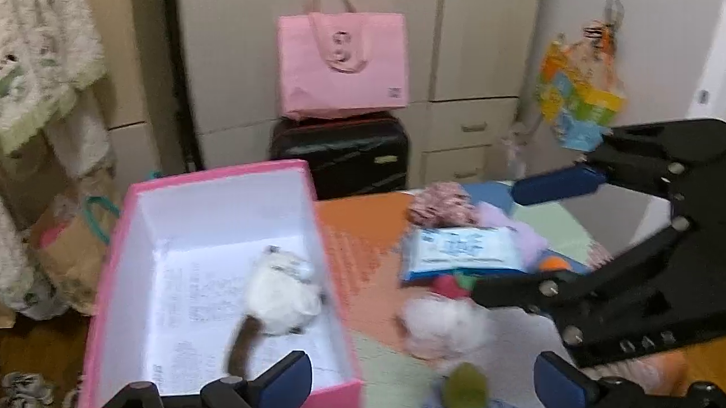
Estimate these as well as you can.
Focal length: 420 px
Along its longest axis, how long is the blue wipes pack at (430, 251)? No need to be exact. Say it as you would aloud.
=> thirteen centimetres
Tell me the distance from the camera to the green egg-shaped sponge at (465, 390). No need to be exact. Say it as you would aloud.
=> thirty-five centimetres
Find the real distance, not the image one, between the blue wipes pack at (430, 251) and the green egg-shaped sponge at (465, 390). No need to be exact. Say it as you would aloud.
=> sixteen centimetres
